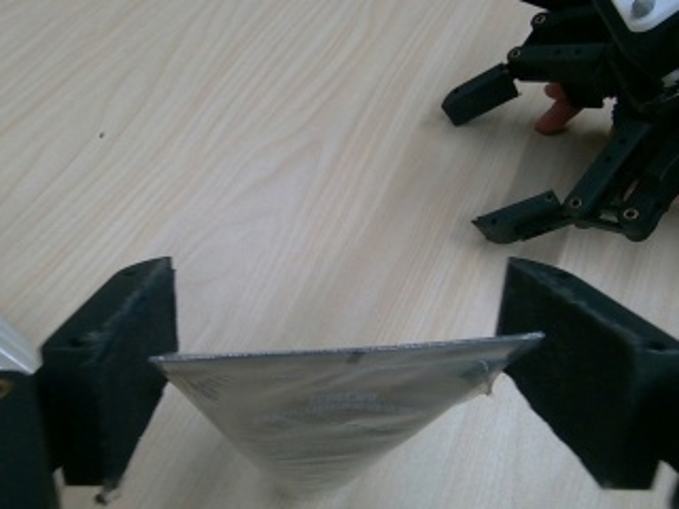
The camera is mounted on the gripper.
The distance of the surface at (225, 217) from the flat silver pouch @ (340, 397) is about 19.0 cm.
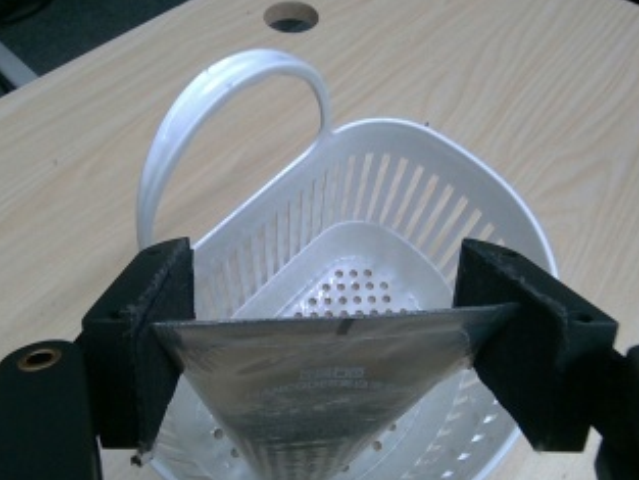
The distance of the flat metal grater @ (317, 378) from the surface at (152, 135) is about 28.3 cm.
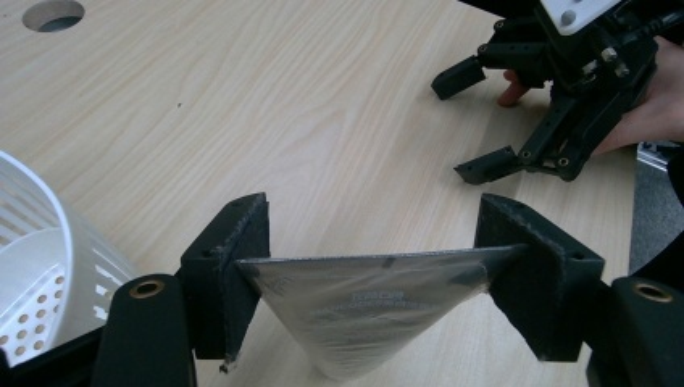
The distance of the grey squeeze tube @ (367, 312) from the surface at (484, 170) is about 19.6 cm.
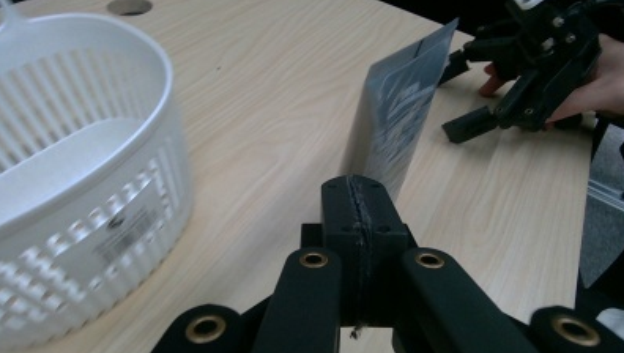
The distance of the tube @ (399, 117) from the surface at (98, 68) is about 18.6 cm.
